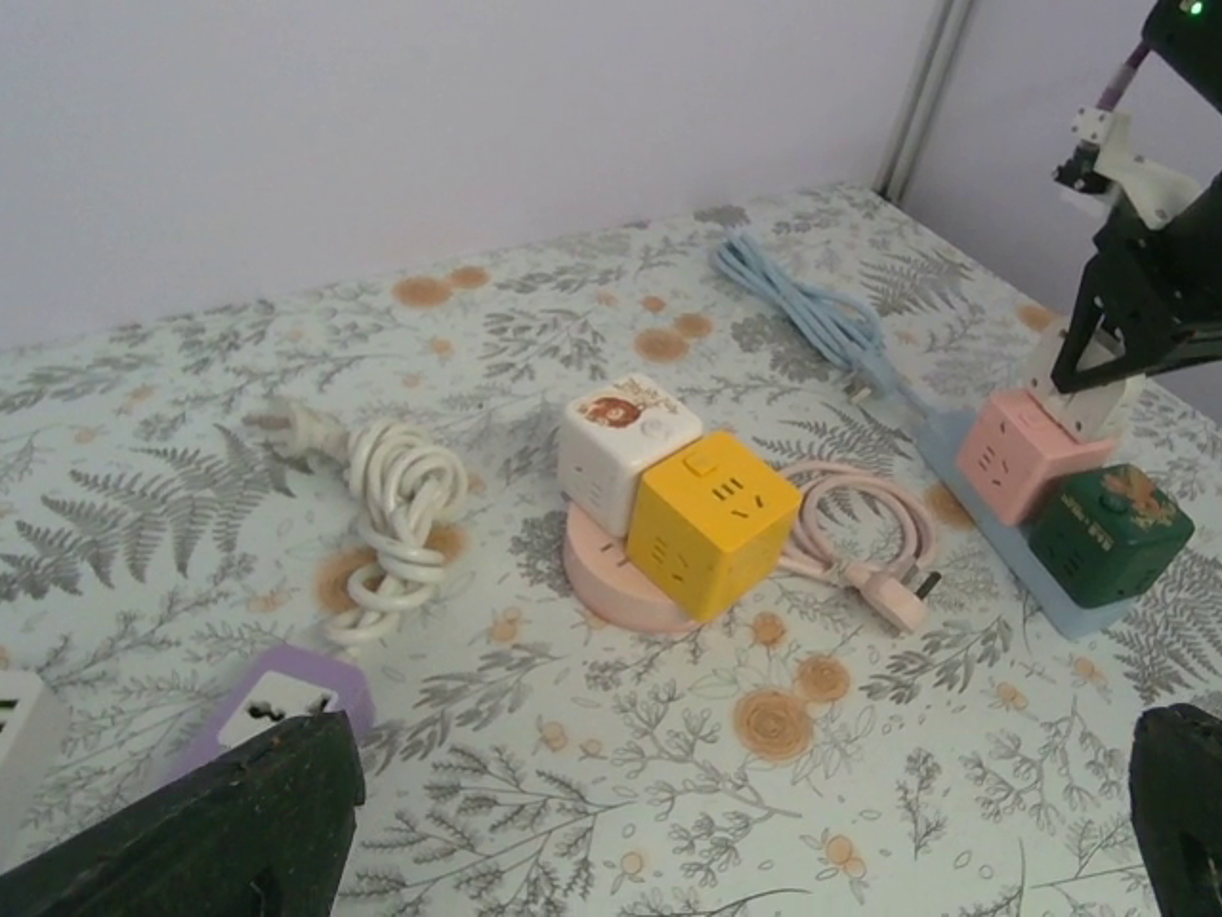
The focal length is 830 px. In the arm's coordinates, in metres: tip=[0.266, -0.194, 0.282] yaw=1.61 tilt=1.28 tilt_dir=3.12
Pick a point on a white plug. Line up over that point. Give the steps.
White plug: at (1091, 404)
Going straight down, the gripper lands: below the picture
Offset right in the picture ≈ 0.236 m
Offset up in the picture ≈ 0.318 m
Picture right, in the arm's axes = (cos(yaw), sin(yaw)) = (cos(1.61), sin(1.61)) = (-0.039, 0.999)
Picture up, in the arm's axes = (-sin(yaw), cos(yaw)) = (-0.999, -0.039)
Move = offset right × picture right + offset up × picture up = 0.236 × (-0.039, 0.999) + 0.318 × (-0.999, -0.039) = (-0.327, 0.223) m
Goal = tip + move = (0.266, -0.194) + (-0.327, 0.223) = (-0.061, 0.029) m
Length of the move = √((-0.327)² + 0.223²) = 0.396 m
Lined up before the move (within 0.02 m)? 0.396 ≥ 0.02, so no
